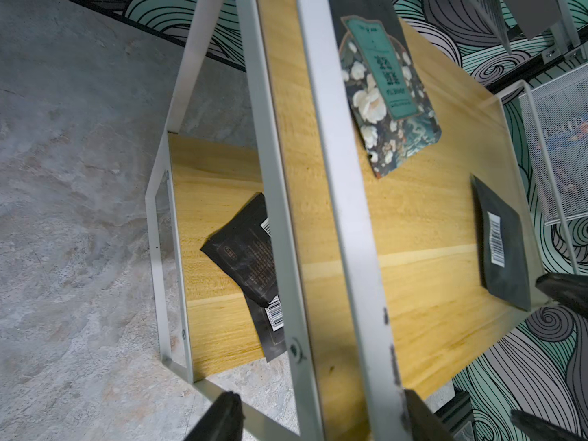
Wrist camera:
How far does the teal flowered tea bag at (386, 96) sit from the gripper fingertips?
Options: 12.7 centimeters | 7.5 centimeters
12.7 centimeters

How far does the TCP still need to travel forward to reach the level of the black barcode tea bag at (500, 241)?
Options: 25.4 centimeters | 12.9 centimeters
12.9 centimeters

By how much, and which way, is the black barcode tea bag at (500, 241) off to the side of the gripper?
Options: 14.1 centimeters right | 14.1 centimeters left
14.1 centimeters right

